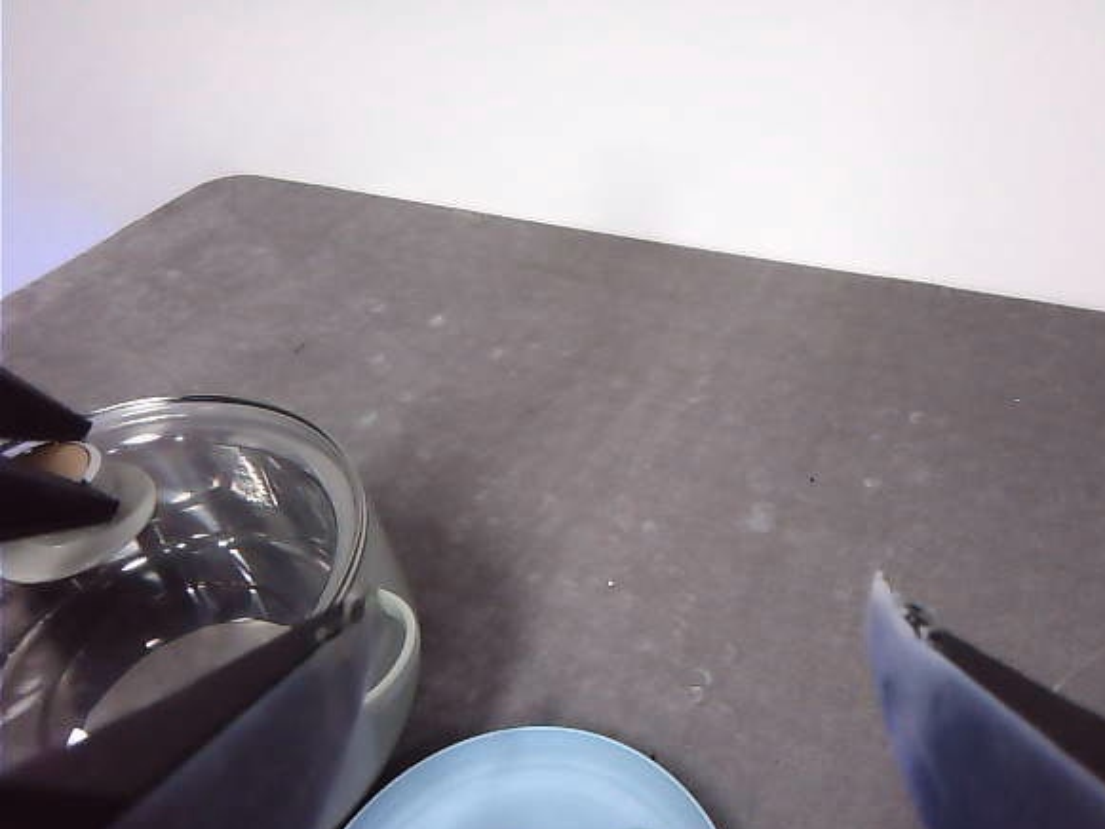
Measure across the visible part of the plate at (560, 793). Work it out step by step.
Physical span ~ 16.8 cm
Edge pixels: (354, 819), (708, 819)
Apparent span = 708 - 354 = 354 px
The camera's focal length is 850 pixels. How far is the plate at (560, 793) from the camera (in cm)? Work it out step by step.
Distance = focal length * physical span / apparent span = 850 * 16.8 / 354 = 40.3 cm
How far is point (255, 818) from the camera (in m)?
0.091
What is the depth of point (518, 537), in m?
0.570
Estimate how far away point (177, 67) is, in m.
0.954
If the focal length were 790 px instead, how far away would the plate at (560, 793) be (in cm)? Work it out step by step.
Distance = focal length * physical span / apparent span = 790 * 16.8 / 354 = 37.5 cm
